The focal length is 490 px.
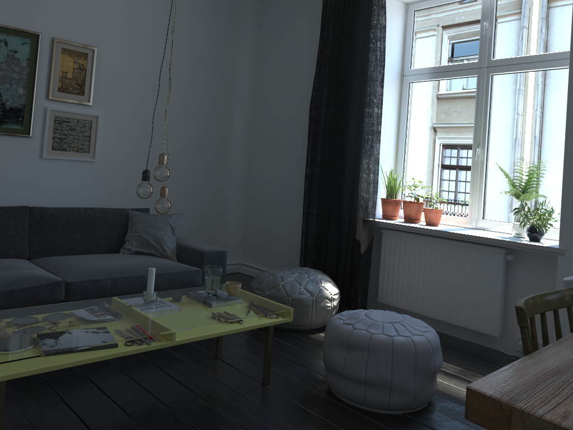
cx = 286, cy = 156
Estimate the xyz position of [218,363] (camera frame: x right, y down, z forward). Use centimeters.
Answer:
(-38, 117, 278)

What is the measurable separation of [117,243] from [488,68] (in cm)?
326

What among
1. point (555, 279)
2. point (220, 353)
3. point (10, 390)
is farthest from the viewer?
point (555, 279)

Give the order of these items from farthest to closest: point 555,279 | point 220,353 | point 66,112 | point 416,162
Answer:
point 416,162 → point 66,112 → point 555,279 → point 220,353

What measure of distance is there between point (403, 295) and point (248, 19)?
3.20 meters

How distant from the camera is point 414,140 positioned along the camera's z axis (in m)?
4.41

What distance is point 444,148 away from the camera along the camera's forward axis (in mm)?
4195

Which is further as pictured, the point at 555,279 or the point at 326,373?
the point at 555,279

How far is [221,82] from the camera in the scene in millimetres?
5060

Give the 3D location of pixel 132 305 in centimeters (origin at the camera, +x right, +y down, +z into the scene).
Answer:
(-327, 318, 1048)

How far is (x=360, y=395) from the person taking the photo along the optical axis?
7.69 ft

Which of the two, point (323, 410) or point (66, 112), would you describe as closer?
point (323, 410)

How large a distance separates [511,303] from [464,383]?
822 mm

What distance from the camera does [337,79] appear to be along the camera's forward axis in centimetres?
430

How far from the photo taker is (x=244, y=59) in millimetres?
5253

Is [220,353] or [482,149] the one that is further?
[482,149]

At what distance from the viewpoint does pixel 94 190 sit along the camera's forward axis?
4193mm

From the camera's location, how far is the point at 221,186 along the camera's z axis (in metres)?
5.09

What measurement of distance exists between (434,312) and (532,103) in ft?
5.67

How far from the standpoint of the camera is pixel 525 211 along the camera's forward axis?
10.9ft

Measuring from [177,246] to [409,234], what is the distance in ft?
5.94

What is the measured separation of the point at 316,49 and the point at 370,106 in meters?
1.00

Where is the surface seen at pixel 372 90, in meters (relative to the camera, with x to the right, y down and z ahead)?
(0.70, -0.54, 4.01)
